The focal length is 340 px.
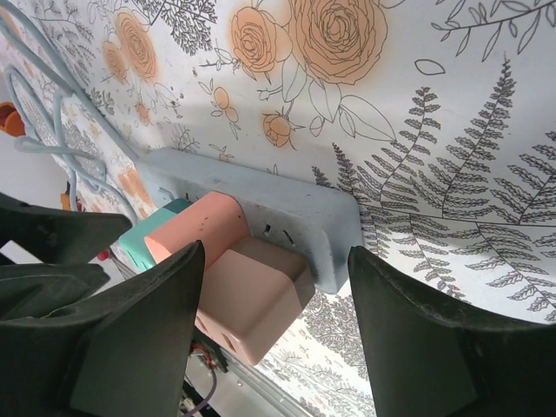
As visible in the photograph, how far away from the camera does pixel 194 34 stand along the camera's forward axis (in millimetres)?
167

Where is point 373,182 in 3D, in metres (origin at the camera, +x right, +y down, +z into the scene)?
(0.039, -0.010, 0.142)

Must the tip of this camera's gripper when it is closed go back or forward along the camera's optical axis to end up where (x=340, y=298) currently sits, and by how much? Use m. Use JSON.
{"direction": "forward", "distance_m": 0.058}

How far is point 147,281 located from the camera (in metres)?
0.097

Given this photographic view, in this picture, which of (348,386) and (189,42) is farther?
(348,386)

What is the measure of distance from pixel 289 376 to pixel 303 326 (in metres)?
0.127

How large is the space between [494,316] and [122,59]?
0.829 feet

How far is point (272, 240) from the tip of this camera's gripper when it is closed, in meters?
0.017

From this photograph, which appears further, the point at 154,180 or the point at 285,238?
the point at 154,180

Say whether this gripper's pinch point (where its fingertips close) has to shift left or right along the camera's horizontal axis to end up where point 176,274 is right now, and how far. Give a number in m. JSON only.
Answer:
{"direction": "left", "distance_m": 0.031}

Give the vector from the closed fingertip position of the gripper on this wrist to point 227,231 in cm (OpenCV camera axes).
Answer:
(-2.4, -0.7, 1.8)

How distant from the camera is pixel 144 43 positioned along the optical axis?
202mm

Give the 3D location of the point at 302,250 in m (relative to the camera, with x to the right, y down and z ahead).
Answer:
(0.010, 0.020, 0.154)

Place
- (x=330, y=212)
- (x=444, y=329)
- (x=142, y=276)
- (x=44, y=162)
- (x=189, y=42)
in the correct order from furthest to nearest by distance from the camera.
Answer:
(x=44, y=162)
(x=189, y=42)
(x=330, y=212)
(x=142, y=276)
(x=444, y=329)

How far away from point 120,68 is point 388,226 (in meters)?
0.214

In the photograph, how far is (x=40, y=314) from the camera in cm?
20.9

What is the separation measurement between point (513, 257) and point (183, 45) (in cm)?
17.7

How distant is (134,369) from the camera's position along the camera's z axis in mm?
79

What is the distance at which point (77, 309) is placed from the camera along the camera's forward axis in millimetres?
78

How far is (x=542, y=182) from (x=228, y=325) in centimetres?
11.5

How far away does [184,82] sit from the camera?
0.196 meters

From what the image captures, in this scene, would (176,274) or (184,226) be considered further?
(184,226)

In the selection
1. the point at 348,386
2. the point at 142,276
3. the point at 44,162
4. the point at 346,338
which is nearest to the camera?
the point at 142,276

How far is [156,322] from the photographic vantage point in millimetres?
93

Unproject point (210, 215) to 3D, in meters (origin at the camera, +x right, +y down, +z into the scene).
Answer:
(-0.033, 0.004, 0.165)

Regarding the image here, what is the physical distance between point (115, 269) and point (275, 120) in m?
0.778

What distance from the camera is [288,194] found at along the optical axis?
0.527ft
